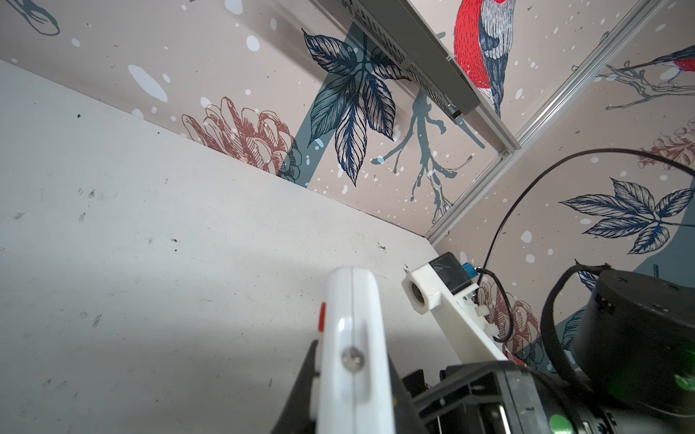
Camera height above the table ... 25.6 centimetres.
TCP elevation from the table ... 18.2 centimetres.
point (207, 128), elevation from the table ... 1.6 centimetres.
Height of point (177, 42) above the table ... 13.1 centimetres.
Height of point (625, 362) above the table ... 23.4 centimetres.
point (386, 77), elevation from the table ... 30.7 centimetres.
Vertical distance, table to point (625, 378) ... 22.8 centimetres.
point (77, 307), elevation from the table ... 0.0 centimetres.
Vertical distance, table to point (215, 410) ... 0.0 centimetres.
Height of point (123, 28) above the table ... 10.6 centimetres.
